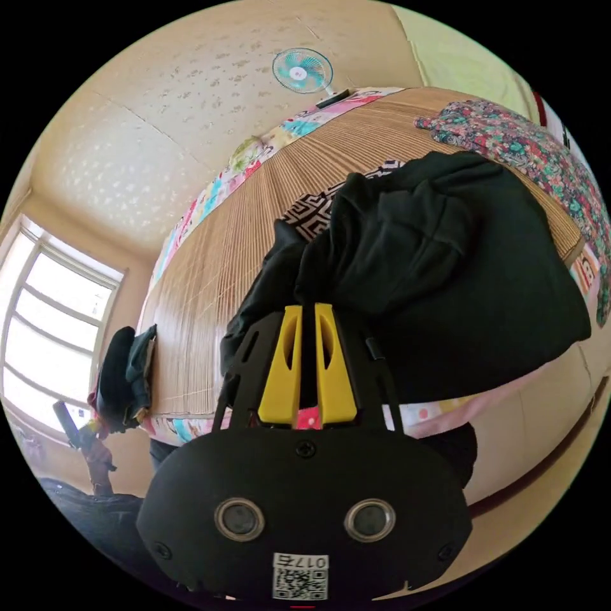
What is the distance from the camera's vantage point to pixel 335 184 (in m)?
0.28

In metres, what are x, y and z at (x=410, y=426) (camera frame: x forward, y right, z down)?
(0.122, 0.097, 0.103)

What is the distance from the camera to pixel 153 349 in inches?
23.54

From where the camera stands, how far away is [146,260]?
5.012 ft

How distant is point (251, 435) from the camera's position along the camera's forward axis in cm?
4.9

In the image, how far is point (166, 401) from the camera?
1.297 feet

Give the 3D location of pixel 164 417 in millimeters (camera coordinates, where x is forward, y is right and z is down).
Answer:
(382, -414, 316)

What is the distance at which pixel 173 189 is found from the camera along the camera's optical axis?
106.6cm

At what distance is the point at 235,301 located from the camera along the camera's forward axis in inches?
12.84

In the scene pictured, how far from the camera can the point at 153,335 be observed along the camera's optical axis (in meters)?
0.62

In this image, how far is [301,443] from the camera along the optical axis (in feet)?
0.16

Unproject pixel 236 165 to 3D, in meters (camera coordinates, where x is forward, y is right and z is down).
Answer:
(0.826, -0.402, -0.894)
